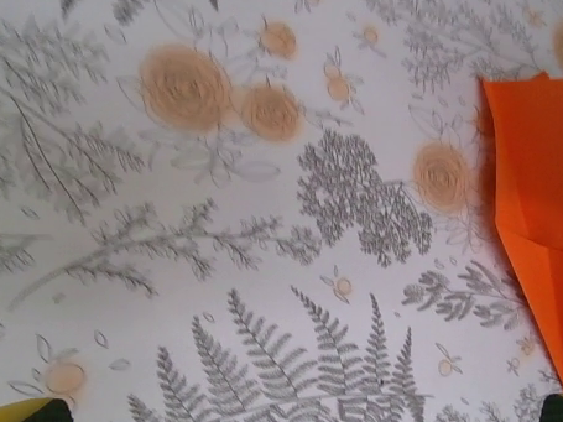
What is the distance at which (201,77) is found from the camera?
224 millimetres

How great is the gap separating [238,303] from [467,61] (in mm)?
210

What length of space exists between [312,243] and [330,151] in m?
0.049

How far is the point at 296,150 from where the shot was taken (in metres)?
0.237

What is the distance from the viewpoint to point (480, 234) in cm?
27.5

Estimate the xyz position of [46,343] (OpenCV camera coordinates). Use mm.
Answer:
(-86, 49, 176)

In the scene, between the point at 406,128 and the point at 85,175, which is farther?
the point at 406,128

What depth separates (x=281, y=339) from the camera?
0.698 feet

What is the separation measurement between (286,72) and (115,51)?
80 millimetres

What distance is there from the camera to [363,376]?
225mm

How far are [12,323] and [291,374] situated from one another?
0.113m

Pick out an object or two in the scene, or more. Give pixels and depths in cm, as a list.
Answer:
- paper (558, 203): 27.1 cm

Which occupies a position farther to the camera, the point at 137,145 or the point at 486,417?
the point at 486,417

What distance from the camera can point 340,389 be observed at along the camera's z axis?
0.219m

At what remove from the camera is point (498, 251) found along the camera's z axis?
278 mm

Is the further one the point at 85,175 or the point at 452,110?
the point at 452,110

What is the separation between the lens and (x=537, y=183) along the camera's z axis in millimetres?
275

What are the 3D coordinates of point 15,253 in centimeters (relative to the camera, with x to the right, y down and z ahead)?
(-9.8, 1.6, 17.9)
